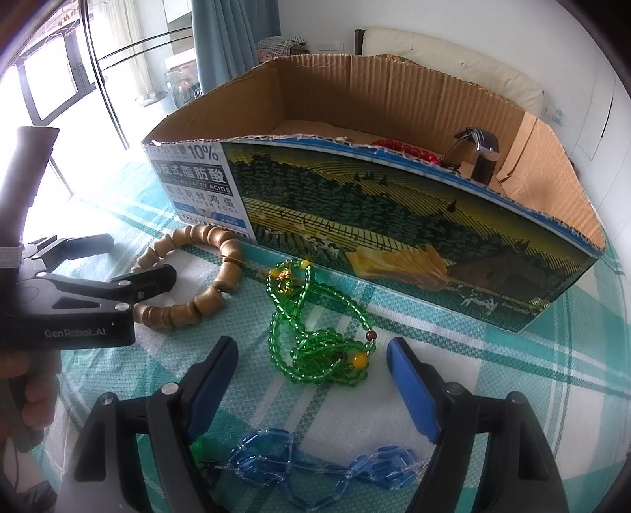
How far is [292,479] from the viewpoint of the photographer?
0.274 ft

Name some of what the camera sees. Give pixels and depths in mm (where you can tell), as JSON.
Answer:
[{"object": "box", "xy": [394, 221], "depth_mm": 93}, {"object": "blue chain", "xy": [316, 469]}, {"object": "green bead necklace", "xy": [316, 347]}, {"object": "bed", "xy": [446, 55]}, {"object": "watch", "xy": [479, 152], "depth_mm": 110}, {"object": "red bead bracelet", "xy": [410, 152]}]

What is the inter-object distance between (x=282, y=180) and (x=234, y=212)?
5.0 cm

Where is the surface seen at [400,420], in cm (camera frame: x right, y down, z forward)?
(4.4, 7.3, 9.8)

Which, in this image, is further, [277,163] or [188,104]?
[188,104]

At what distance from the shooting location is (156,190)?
21.8cm

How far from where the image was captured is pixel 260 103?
0.218 metres

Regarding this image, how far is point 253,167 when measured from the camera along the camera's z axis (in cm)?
10.0

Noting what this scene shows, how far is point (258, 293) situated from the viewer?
0.142 m

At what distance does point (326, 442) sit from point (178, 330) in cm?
10.6

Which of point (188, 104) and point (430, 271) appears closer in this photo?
point (430, 271)

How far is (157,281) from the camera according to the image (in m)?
0.129

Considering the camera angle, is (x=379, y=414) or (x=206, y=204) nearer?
(x=379, y=414)

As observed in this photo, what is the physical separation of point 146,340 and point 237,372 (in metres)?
0.068

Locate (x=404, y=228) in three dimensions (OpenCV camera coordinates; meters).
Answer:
(0.039, -0.019, 0.094)

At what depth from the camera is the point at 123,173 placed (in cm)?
26.4

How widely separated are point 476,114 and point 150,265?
0.326 m

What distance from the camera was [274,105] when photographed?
239 mm
